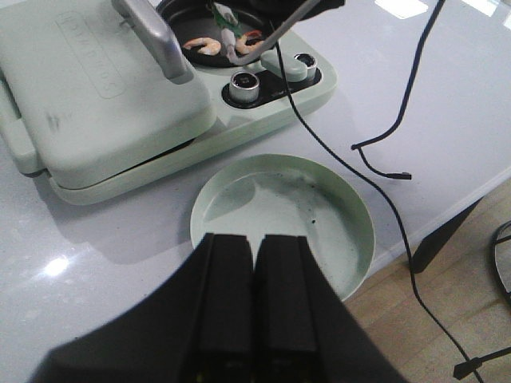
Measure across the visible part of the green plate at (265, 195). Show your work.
Real span ~ 18.3 cm
Edge pixels: (205, 186), (374, 247)
Apparent span = sqrt((374 - 205)**2 + (247 - 186)**2) = 180 px
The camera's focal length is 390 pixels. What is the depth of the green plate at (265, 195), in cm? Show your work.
Distance = focal length * real span / apparent span = 390 * 18.3 / 180 = 39.6 cm
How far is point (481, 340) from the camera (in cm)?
116.9
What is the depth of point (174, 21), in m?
0.53
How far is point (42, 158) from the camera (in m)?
0.34
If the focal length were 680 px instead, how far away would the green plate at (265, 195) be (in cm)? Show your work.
Distance = focal length * real span / apparent span = 680 * 18.3 / 180 = 69.1 cm
